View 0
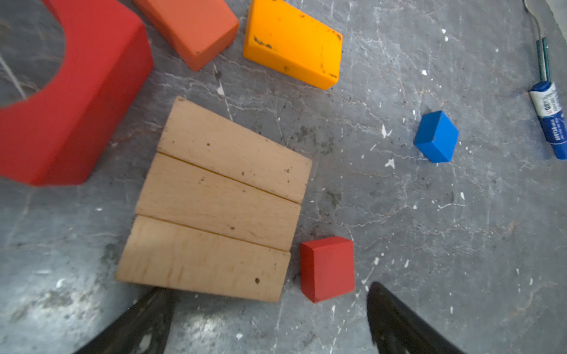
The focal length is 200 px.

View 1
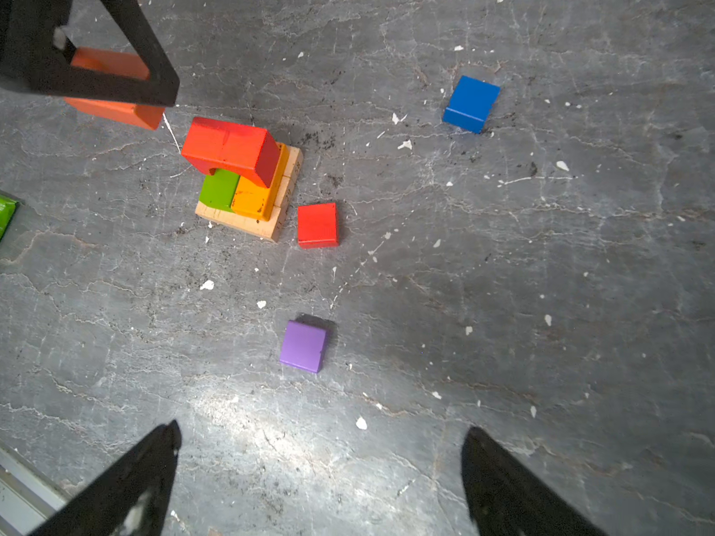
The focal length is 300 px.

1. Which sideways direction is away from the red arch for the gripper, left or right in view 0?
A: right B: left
A: right
